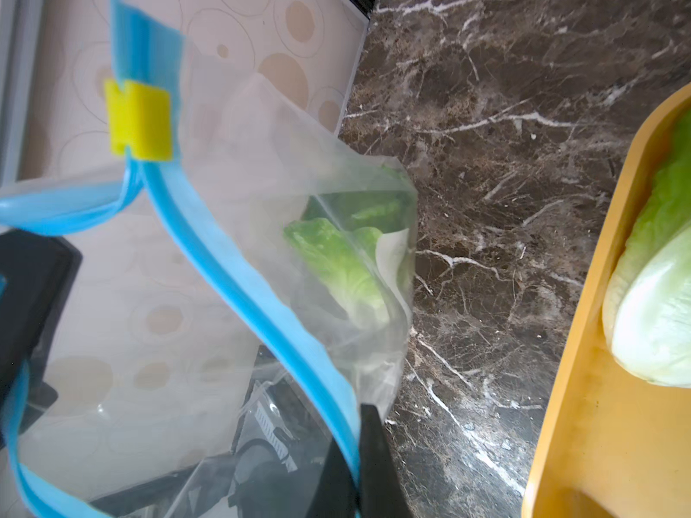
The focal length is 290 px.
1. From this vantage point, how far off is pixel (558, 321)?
roughly 0.270 m
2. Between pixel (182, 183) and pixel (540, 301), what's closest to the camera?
pixel (182, 183)
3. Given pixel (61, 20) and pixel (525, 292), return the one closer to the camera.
pixel (525, 292)
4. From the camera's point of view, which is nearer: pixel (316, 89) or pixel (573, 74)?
pixel (573, 74)
